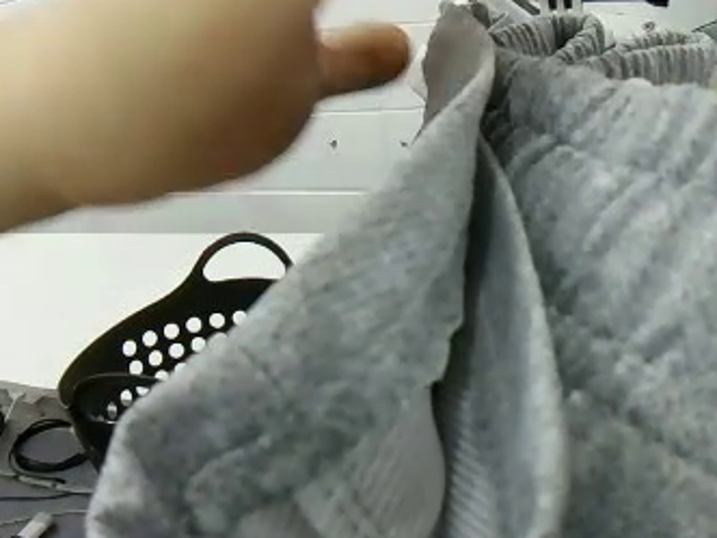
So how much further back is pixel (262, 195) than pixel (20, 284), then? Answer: 1.8 feet
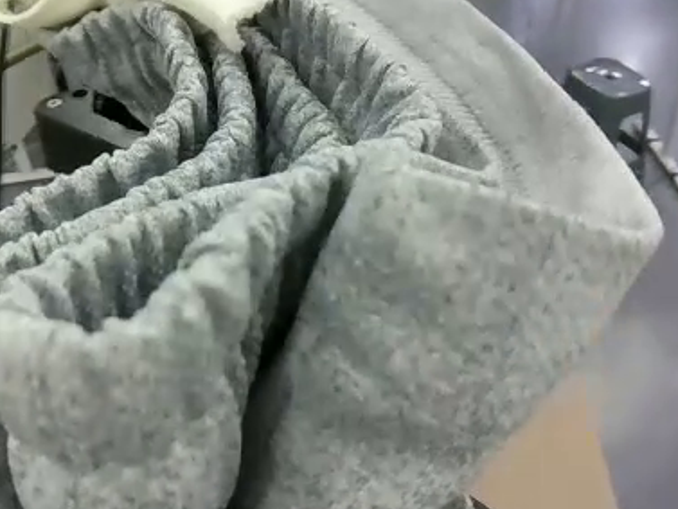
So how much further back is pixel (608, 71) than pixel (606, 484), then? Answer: 4.9 feet
